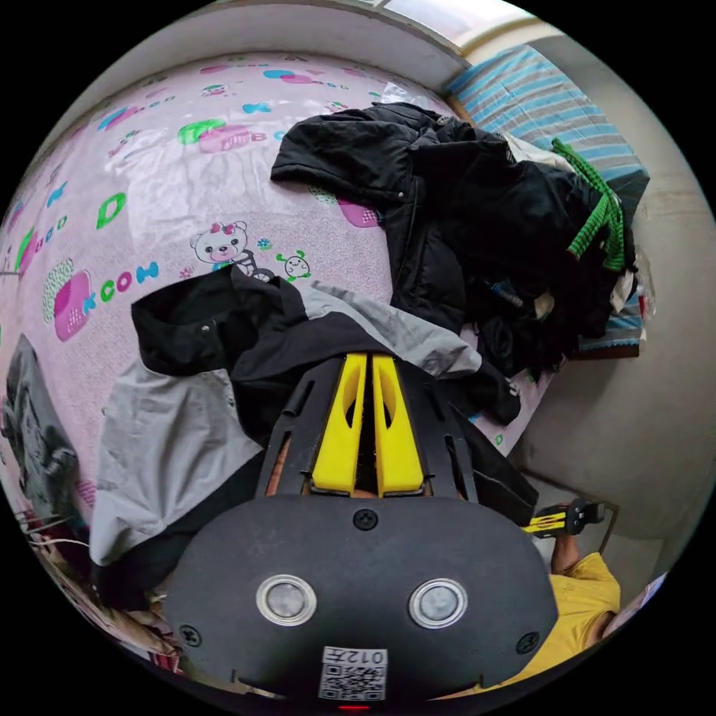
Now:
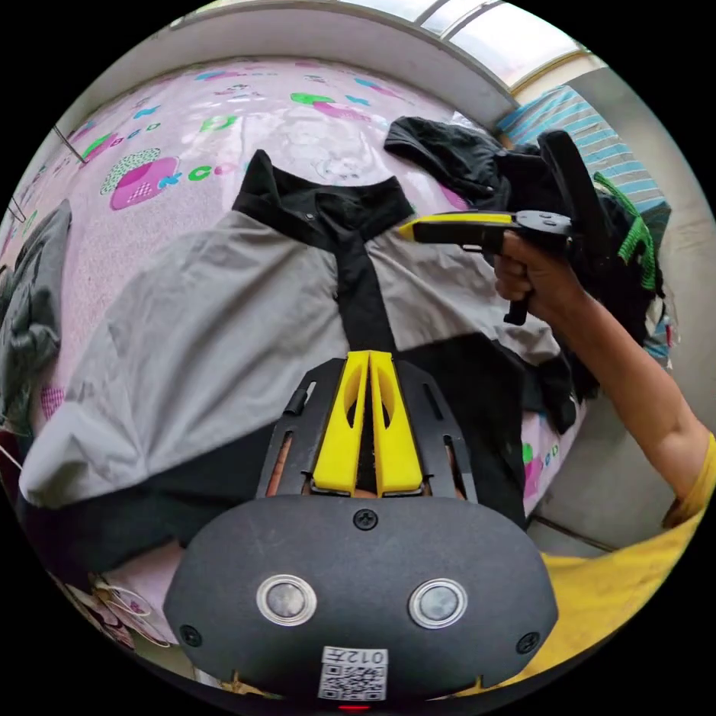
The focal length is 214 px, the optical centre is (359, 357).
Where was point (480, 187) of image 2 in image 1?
[389, 195]
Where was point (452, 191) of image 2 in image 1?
[358, 205]
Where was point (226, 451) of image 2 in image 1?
[200, 507]
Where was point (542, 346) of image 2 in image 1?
[459, 366]
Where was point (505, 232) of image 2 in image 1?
moved
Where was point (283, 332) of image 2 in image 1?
[206, 436]
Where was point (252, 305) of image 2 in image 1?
[181, 429]
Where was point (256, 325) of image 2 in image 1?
[188, 439]
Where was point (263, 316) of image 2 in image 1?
[190, 432]
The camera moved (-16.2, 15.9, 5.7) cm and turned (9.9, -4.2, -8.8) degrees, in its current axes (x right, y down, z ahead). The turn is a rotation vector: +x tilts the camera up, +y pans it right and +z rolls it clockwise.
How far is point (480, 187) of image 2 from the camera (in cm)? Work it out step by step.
Same point in image 1: (389, 195)
Lens distortion: too large to triangulate
Estimated depth: about 39.6 cm
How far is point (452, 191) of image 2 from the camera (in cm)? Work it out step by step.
Same point in image 1: (358, 205)
Lens distortion: too large to triangulate
Estimated depth: about 43.1 cm
